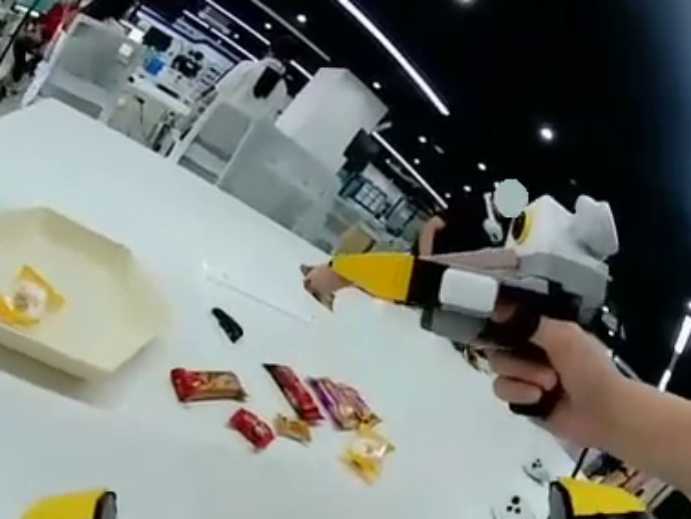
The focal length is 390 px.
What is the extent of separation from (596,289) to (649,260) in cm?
500.0

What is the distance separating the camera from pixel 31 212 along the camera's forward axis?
0.956 ft

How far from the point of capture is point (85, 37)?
1.366m

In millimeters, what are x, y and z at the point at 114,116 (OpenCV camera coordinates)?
(-1460, -980, 2046)

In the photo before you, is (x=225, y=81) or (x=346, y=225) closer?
(x=225, y=81)

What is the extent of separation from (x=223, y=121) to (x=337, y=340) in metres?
1.641

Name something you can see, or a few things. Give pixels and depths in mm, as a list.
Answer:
- container (86, 311): 287 mm

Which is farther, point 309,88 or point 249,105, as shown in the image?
point 309,88

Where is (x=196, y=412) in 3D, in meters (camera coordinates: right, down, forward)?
(-0.128, 0.129, 0.294)

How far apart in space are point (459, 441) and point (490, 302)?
1.935 feet

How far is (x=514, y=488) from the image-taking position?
2.098ft

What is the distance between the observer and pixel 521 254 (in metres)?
0.246

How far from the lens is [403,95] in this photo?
16.927ft

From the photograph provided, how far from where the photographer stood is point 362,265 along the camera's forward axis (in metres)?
0.226

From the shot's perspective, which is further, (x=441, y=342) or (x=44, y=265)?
(x=441, y=342)

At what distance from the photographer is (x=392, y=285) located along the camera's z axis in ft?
0.727

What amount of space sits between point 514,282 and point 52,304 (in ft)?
1.130

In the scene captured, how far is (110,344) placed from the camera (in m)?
0.279
